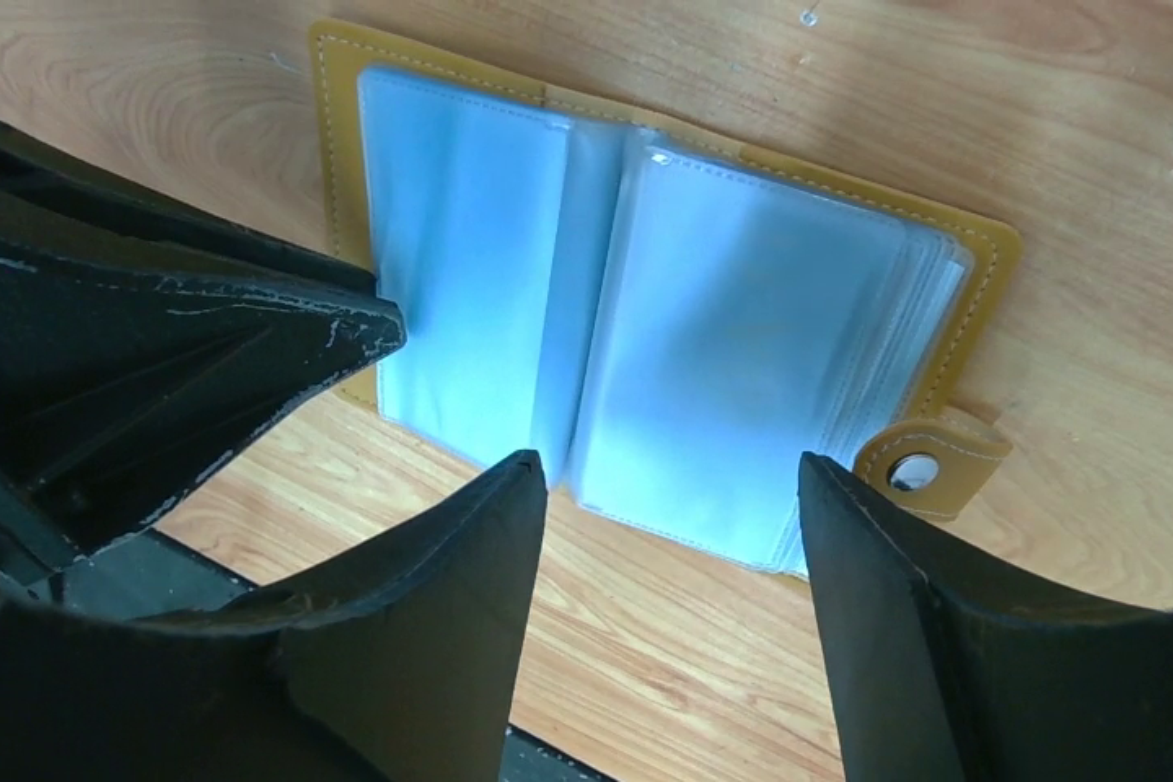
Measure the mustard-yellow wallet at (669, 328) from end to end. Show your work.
Physical size ≈ 17.4 cm
Opposite edges: (328, 219), (997, 433)
Apparent size = √((997 - 328)² + (433 - 219)²) = 702 px
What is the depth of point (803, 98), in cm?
13.7
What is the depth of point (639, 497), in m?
0.177
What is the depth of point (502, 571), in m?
0.112
